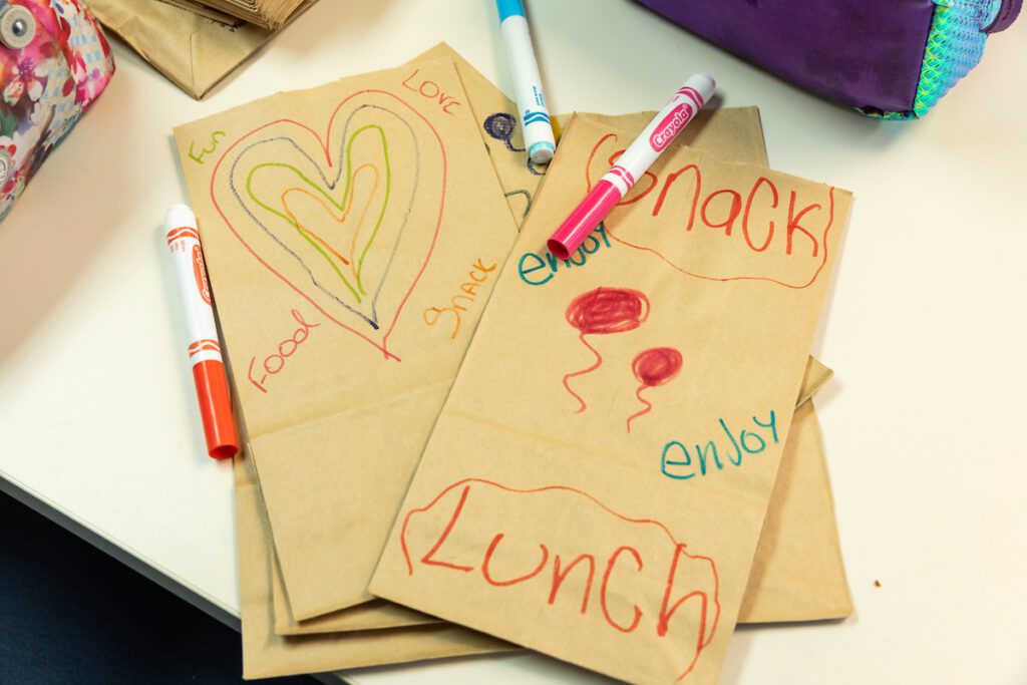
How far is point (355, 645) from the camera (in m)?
0.42
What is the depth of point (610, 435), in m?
0.46
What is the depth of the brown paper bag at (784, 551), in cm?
43.5
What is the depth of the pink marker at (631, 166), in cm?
53.6
